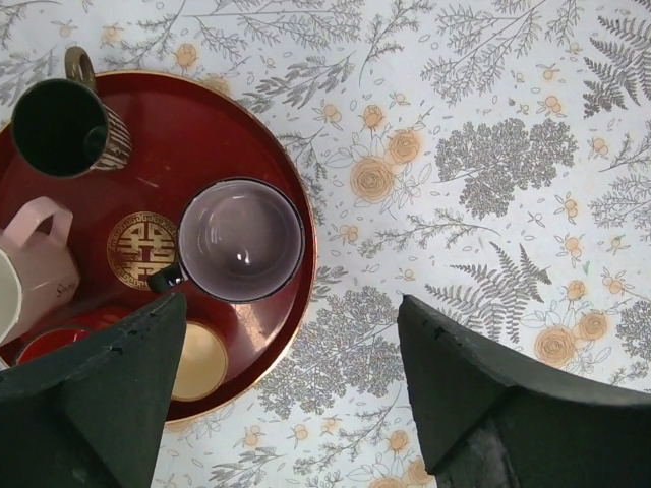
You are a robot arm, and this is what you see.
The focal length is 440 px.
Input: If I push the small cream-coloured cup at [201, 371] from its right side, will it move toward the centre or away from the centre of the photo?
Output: away from the centre
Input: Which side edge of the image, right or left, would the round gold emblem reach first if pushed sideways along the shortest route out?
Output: left
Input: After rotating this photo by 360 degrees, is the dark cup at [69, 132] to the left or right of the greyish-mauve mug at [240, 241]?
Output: left
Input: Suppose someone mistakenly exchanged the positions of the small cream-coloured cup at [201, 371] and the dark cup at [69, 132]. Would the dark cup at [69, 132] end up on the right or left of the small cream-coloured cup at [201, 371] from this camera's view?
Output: right
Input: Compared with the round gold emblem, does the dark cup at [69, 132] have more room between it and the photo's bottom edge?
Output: yes
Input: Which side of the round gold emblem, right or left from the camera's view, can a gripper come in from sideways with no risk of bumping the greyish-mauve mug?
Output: left
